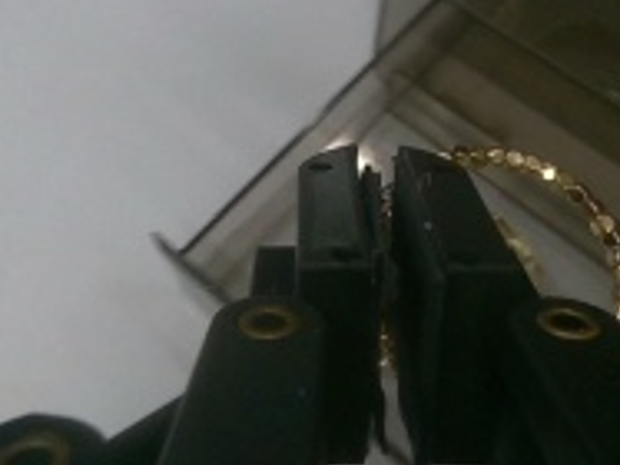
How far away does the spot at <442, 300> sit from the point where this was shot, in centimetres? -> 7.5 centimetres.
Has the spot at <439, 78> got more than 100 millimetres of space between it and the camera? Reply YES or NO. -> YES.
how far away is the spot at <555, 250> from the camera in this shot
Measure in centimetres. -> 16.4 centimetres.
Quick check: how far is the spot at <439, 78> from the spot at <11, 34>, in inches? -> 4.6 inches.
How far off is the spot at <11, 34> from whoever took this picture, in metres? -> 0.194 metres.
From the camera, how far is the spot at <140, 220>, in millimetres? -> 171 millimetres.
